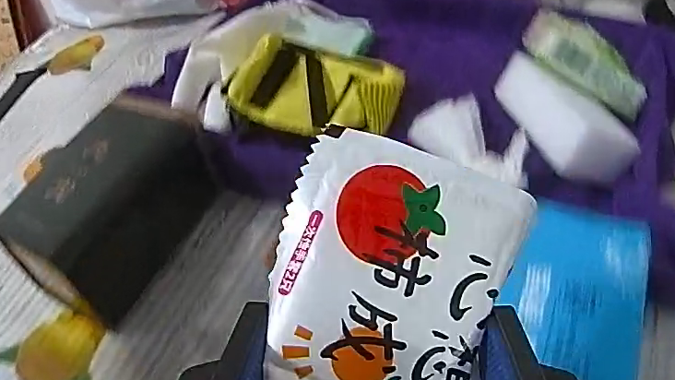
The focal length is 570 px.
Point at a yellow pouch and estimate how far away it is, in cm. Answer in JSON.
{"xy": [299, 90], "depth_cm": 36.0}
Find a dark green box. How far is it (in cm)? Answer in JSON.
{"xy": [114, 202], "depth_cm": 26.6}
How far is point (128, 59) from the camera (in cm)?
48.7
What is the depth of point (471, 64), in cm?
40.2
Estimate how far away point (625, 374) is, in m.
0.175
